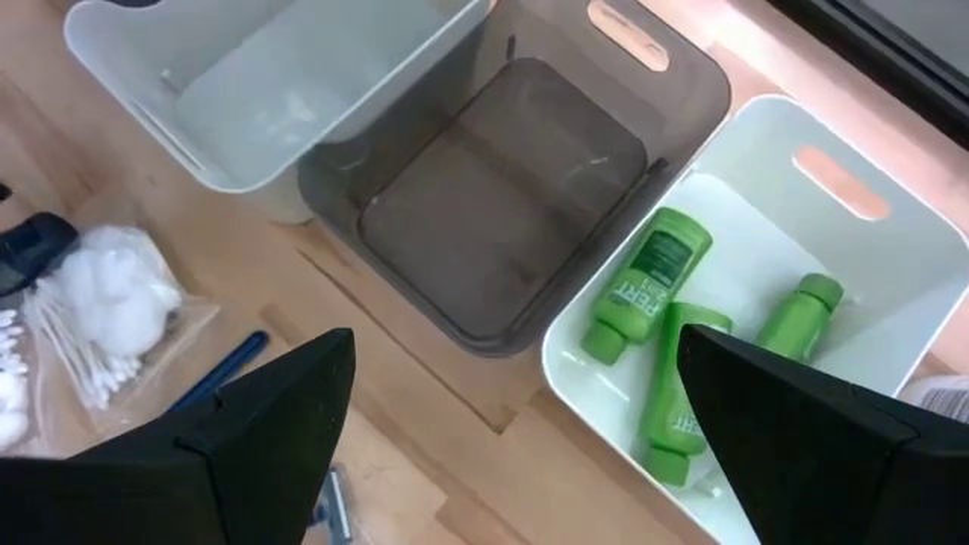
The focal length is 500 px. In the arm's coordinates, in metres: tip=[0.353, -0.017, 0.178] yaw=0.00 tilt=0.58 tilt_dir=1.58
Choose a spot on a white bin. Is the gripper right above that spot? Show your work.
White bin: at (894, 241)
Going straight down, the gripper lands at: (502, 373)
Offset right in the image: about 0.208 m
Offset up in the image: about 0.067 m
Image right, in the arm's axes = (cos(yaw), sin(yaw)) = (cos(0.00), sin(0.00)) = (1.000, 0.000)
Image up, in the arm's axes = (-sin(yaw), cos(yaw)) = (0.000, 1.000)
Move = offset right * image right + offset up * image up = 0.208 * (1.000, 0.000) + 0.067 * (0.000, 1.000) = (0.208, 0.067) m
New position = tip + move = (0.353, -0.017) + (0.208, 0.067) = (0.561, 0.050) m
Distance to move = sqrt(0.208^2 + 0.067^2) = 0.219 m
Lined up (within 0.02 m)? 0.219 >= 0.02, so no
